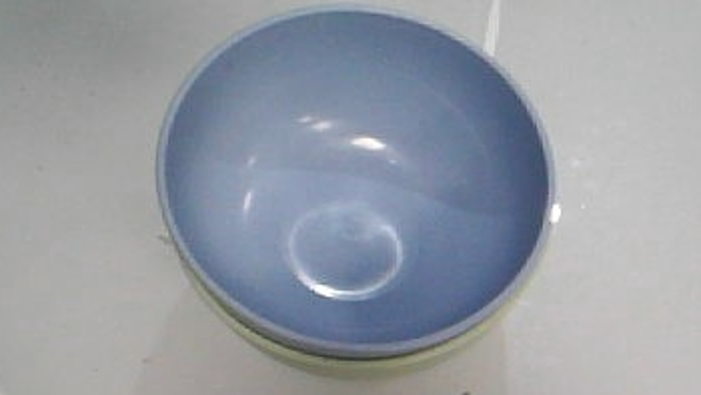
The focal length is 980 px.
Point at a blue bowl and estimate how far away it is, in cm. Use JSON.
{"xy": [355, 175], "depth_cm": 39.1}
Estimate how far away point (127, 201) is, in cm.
40.8
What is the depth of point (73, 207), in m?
0.41
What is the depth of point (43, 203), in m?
0.41
